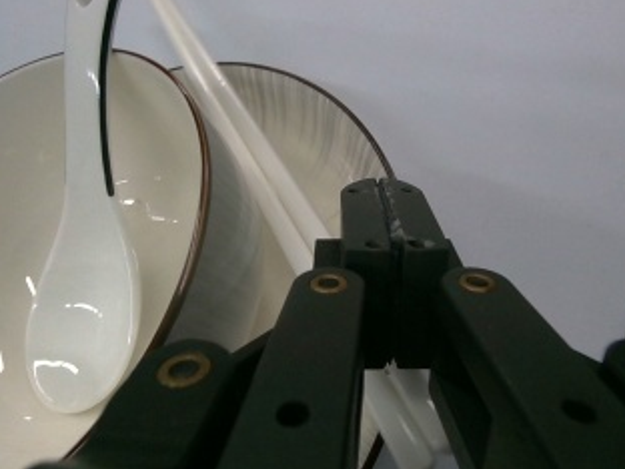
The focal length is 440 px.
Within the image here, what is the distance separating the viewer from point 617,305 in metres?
0.12

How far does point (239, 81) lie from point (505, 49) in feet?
0.34

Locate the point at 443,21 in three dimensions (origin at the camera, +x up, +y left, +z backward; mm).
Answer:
(91, -56, -180)

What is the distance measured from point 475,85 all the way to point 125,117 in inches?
4.81

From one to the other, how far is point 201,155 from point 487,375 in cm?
6.7

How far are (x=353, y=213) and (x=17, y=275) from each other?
11.8 cm

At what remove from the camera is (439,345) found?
0.264ft

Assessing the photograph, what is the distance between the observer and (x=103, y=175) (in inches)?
4.87

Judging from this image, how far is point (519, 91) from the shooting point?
0.15 meters

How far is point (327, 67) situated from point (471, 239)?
104mm

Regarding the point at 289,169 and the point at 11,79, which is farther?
the point at 289,169

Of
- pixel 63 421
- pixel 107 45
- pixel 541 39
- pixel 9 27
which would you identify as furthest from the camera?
pixel 9 27

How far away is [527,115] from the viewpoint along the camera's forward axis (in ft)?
0.49

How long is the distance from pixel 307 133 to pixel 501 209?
0.237 feet

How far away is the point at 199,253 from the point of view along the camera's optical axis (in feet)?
0.27

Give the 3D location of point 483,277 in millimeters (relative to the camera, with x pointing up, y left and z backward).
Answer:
(-8, -31, -75)

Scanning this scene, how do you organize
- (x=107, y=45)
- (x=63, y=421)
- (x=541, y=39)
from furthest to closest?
1. (x=541, y=39)
2. (x=63, y=421)
3. (x=107, y=45)

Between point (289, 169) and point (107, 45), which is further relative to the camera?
point (289, 169)

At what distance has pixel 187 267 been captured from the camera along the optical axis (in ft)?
0.26

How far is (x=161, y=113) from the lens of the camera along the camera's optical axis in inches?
4.74

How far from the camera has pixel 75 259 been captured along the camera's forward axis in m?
0.14

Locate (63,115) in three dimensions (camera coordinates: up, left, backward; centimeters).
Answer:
(3.5, 7.3, -13.5)
